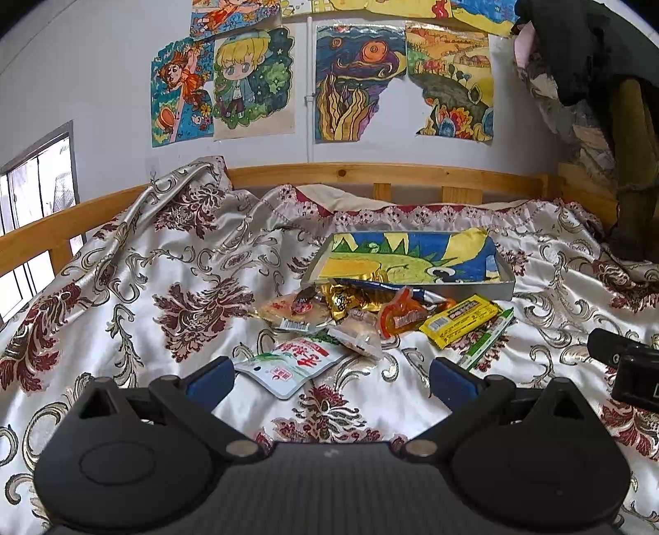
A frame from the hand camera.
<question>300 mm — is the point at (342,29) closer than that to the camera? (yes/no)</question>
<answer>No</answer>
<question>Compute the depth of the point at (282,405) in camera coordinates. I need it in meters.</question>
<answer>The distance between the lens and the point at (282,405) is 0.282 m.</answer>
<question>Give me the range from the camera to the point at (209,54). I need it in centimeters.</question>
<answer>The distance from the camera to the point at (209,54) is 69.5 cm.</answer>
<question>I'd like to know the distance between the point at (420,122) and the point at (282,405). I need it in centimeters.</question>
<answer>In the real scene, the point at (420,122) and the point at (282,405) are separated by 80.3 cm, point to point.</answer>
